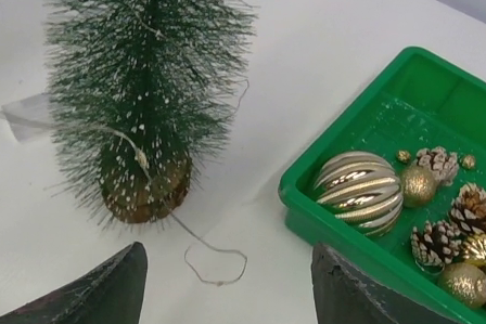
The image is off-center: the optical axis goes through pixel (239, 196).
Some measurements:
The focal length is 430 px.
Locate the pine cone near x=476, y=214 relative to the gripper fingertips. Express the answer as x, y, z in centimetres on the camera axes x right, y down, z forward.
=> (20.2, -0.6, 20.4)
